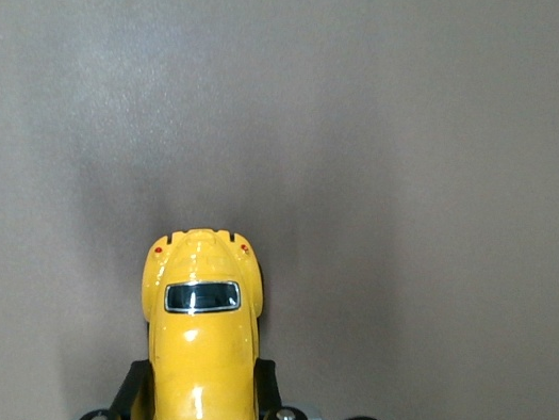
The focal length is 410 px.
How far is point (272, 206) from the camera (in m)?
0.178
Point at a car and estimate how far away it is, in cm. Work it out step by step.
Location: (202, 287)
Edge pixels: (149, 356), (257, 356)
Size in the image = 257 − 149 = 108 px
Actual size ≈ 3.9 cm
Distance = focal length × actual size / size in the image = 410 × 3.9 / 108 = 14.8 cm
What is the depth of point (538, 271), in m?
0.190
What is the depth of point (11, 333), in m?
0.177
